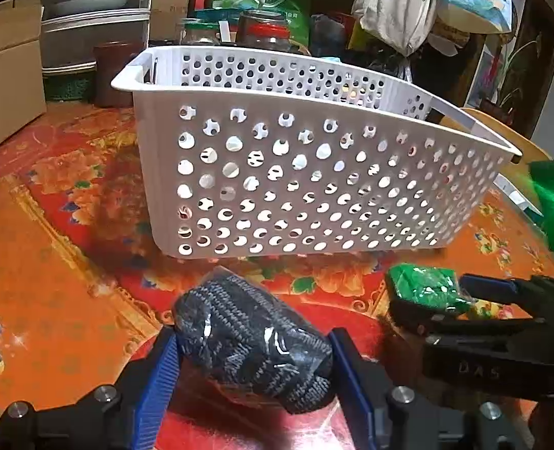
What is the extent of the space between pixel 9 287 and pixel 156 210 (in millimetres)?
127

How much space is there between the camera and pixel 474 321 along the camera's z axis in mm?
136

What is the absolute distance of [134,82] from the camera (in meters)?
0.12

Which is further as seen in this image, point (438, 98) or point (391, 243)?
point (438, 98)

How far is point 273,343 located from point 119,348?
0.340 feet

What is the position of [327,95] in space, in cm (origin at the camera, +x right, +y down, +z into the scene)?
(6.2, -15.4, 34.8)

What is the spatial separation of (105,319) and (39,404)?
69 mm

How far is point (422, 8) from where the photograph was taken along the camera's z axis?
2.227ft

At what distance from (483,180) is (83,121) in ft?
1.64

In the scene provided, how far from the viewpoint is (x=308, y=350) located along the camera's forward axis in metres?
0.10

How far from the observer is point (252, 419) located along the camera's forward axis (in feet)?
0.45

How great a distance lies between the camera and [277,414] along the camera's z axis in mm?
141

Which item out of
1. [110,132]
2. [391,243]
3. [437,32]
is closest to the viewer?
[391,243]

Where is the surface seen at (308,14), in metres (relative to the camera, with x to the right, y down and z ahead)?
(0.134, -0.811, 1.006)

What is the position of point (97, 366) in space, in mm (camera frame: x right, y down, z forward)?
(-97, 75, 137)

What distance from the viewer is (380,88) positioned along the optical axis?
1.149 feet

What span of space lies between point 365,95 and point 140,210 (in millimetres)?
288

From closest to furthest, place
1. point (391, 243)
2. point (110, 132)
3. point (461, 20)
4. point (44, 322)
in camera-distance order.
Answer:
1. point (44, 322)
2. point (391, 243)
3. point (110, 132)
4. point (461, 20)

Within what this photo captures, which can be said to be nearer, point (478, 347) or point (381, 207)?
point (478, 347)

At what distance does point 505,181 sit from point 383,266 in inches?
26.48

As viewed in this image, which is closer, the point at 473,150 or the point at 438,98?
the point at 473,150

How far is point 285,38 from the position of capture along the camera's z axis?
57.4 cm

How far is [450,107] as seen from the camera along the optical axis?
0.917 feet
